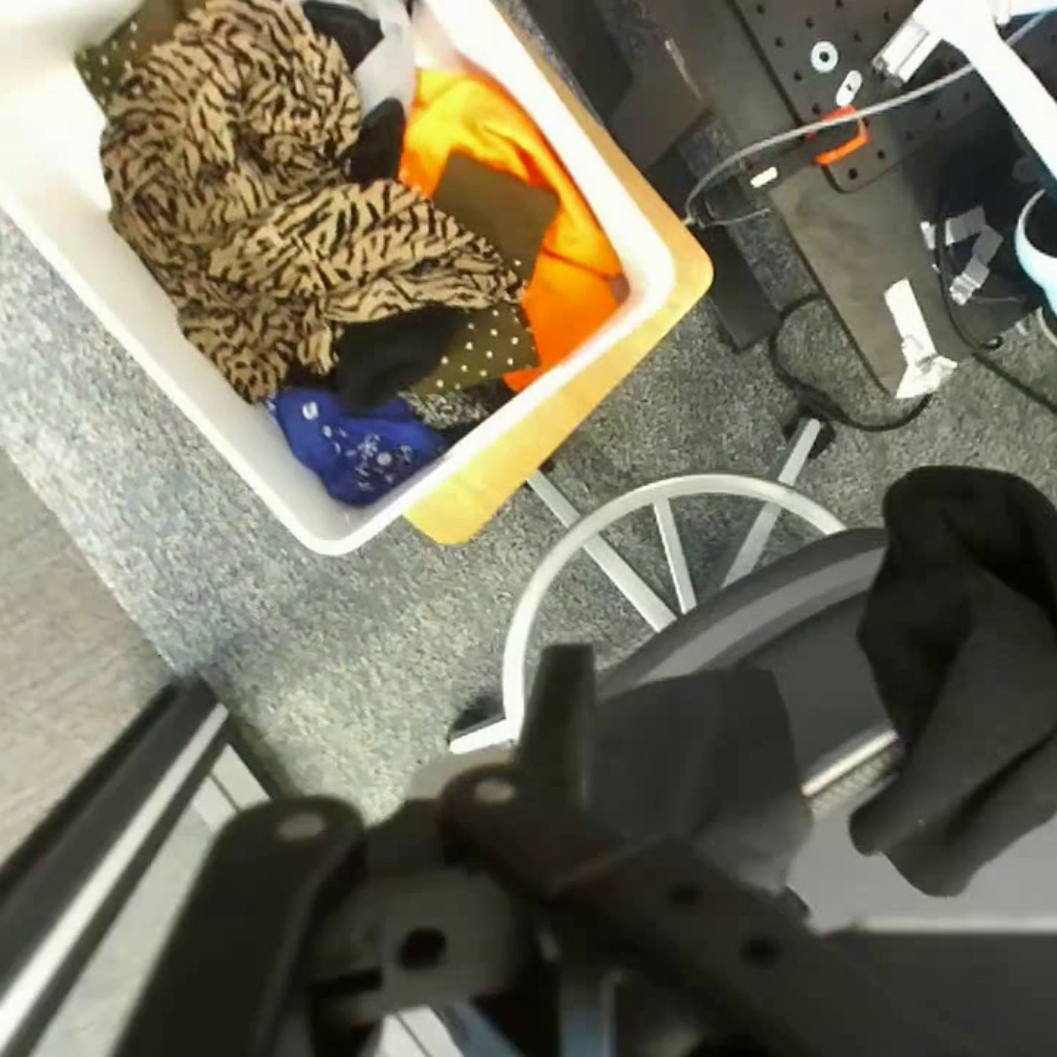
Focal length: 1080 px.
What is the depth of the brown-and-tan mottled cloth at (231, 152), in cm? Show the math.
Real size ≈ 21.9 cm
Edge pixels: (150, 50), (365, 322)
Size in the image = √((365 - 150)² + (322 - 50)²) = 347 px
Distance = focal length × real size / size in the image = 1080 × 21.9 / 347 = 68.2 cm
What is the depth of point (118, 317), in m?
0.638
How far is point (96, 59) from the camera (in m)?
0.704
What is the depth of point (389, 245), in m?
0.717
